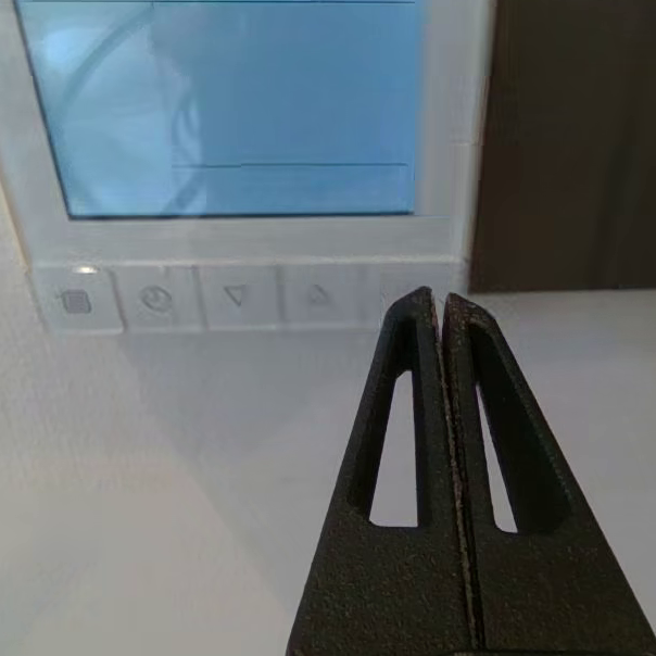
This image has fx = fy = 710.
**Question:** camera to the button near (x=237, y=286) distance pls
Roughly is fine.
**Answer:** Around 14 centimetres.

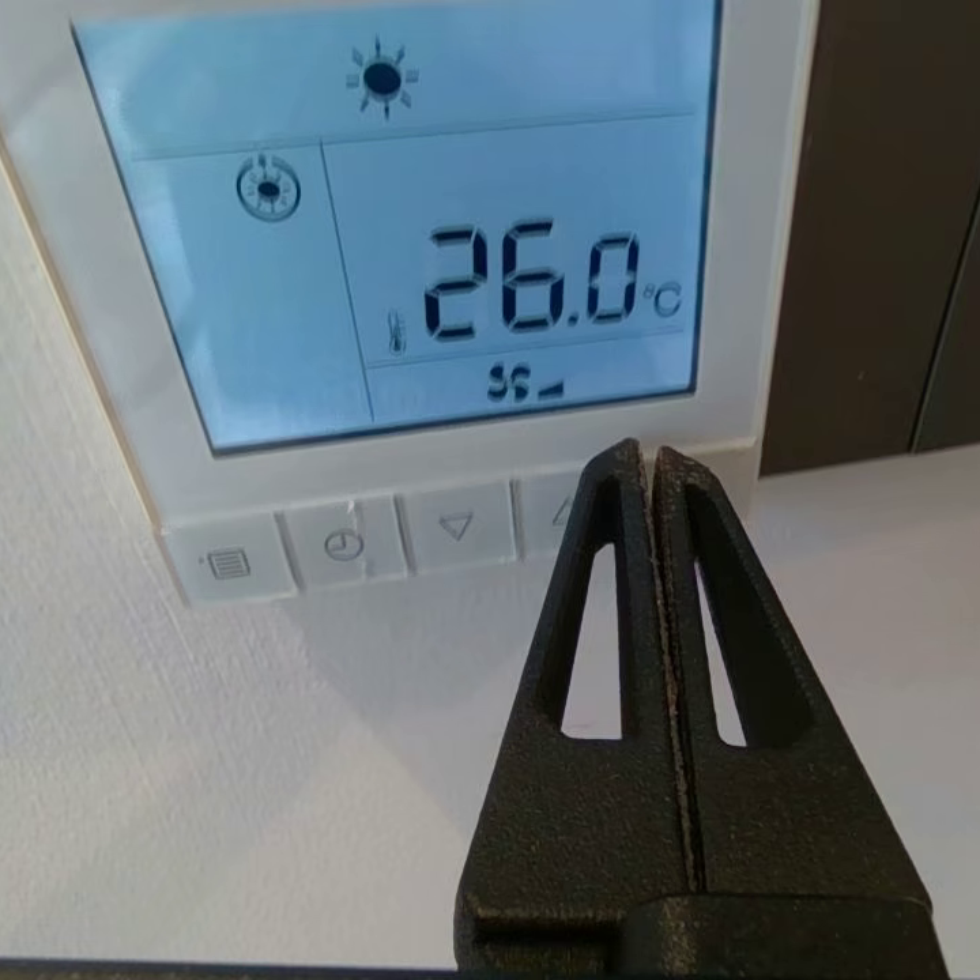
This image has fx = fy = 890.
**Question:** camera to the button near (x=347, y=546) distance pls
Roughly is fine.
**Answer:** Around 13 centimetres.

